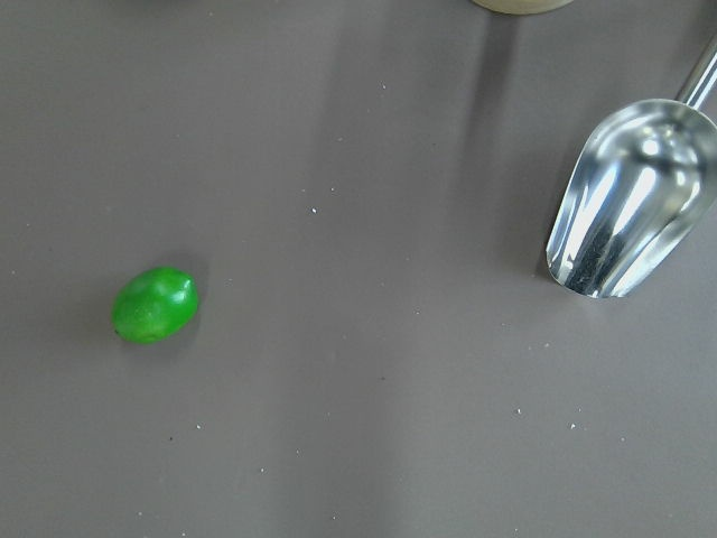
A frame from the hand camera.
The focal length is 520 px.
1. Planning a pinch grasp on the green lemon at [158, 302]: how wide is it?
7 centimetres.
